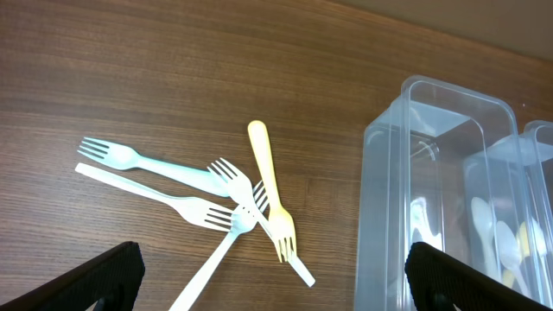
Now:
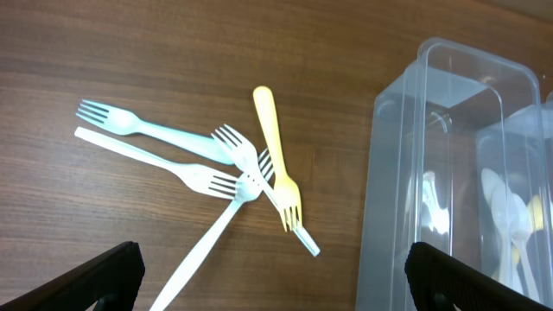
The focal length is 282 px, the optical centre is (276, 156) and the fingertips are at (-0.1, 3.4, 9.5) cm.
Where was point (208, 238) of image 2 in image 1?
[204, 271]
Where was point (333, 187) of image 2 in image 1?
[326, 217]
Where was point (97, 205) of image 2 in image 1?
[94, 239]
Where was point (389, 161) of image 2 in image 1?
[379, 190]
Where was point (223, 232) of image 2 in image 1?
[219, 263]
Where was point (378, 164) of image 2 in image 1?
[370, 193]
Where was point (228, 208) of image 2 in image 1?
[224, 240]
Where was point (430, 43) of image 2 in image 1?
[412, 81]
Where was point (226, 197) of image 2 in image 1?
[222, 229]
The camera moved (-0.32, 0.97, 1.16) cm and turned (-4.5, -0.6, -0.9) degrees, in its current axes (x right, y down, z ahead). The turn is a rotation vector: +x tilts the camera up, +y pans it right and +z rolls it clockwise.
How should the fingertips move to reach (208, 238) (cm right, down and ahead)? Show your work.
Match in image 1: (204, 271)
Lens distortion: small
With the camera's turn undone = (204, 271) rotated by (4.5, 0.6, 0.9) degrees = (208, 245)
Parallax in y = 245 - 238 = 7 px, too small to triangulate
Estimated depth ~ 24.9 cm
Right of the camera = (x - centre x) * depth / focal length = (208 - 276) * 24.9 / 282 = -6.0 cm
Down from the camera = (y - centre y) * depth / focal length = (238 - 156) * 24.9 / 282 = 7.2 cm
From the fingertips = (right, down, depth) - fingertips = (-6.0, 7.2, 24.9) - (-0.1, 3.4, 9.5) = (-5.9, 3.8, 15.4) cm
Would closing now pinch that exact spot? no
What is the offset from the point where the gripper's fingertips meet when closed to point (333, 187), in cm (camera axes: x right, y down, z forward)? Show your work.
Match in image 1: (326, 217)
Lens distortion: small
With the camera's turn undone = (326, 217) rotated by (4.5, 0.6, 0.9) degrees = (328, 195)
Parallax in y = 195 - 187 = 8 px, too small to triangulate
Estimated depth ~ 31.2 cm
Right of the camera = (x - centre x) * depth / focal length = (333 - 276) * 31.2 / 282 = 6.3 cm
Down from the camera = (y - centre y) * depth / focal length = (187 - 156) * 31.2 / 282 = 3.4 cm
From the fingertips = (right, down, depth) - fingertips = (6.3, 3.4, 31.2) - (-0.1, 3.4, 9.5) = (6.4, 0.0, 21.7) cm
Would closing now pinch that exact spot? no
